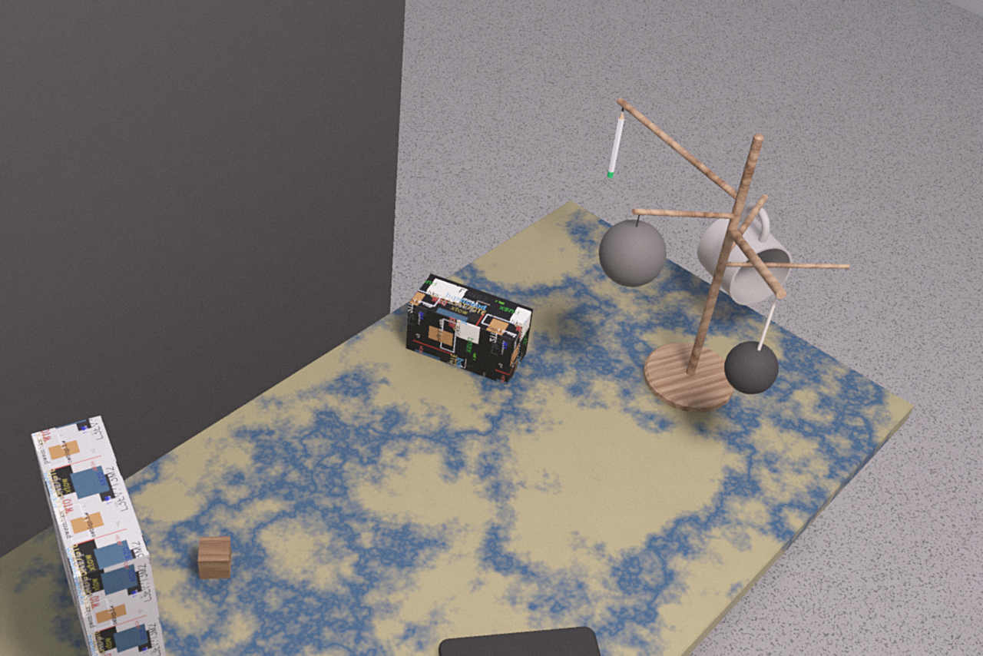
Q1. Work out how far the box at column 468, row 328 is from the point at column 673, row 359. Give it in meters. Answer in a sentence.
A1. It comes to 0.27m.

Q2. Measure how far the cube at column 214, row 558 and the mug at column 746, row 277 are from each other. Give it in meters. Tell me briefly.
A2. Best guess: 0.75m.

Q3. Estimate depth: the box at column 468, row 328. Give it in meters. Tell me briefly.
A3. About 1.43m from the camera.

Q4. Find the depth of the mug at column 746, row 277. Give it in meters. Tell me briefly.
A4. Depth: 1.54m.

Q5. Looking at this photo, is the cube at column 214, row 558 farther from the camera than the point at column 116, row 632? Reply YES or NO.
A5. YES

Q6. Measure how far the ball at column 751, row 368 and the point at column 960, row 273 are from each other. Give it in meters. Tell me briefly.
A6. Around 1.67m, point to point.

